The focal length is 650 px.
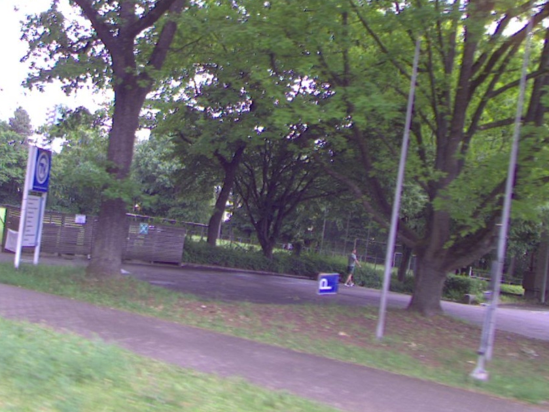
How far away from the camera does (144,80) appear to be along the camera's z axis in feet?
48.5

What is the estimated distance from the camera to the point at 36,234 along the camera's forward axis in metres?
15.5

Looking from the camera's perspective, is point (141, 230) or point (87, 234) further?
point (141, 230)

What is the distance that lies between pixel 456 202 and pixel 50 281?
932cm

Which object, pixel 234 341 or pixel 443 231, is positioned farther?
pixel 443 231

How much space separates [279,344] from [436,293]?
7.72 metres

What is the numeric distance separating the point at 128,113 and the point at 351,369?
8.05m

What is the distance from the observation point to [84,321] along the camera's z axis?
9.70m

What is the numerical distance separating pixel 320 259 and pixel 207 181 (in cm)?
756

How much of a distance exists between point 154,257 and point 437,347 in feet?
51.6

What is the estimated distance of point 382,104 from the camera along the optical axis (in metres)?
13.3

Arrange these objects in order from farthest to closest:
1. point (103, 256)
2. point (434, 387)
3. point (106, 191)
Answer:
point (103, 256) > point (106, 191) > point (434, 387)

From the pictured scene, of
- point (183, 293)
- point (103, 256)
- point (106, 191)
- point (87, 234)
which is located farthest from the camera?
point (87, 234)

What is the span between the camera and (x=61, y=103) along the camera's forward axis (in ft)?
87.1

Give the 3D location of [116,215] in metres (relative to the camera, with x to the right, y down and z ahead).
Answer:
(-3.63, 0.19, 14.46)

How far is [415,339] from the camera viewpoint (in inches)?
538

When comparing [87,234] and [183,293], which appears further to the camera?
[87,234]

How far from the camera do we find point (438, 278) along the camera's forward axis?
1726 cm

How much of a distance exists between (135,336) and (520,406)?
527 cm

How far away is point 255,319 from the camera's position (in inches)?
503

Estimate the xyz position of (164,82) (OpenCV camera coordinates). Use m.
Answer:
(-2.33, -2.49, 13.44)

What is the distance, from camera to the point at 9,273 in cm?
1350

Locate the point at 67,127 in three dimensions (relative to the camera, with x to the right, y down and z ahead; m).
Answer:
(-7.22, -2.65, 21.85)
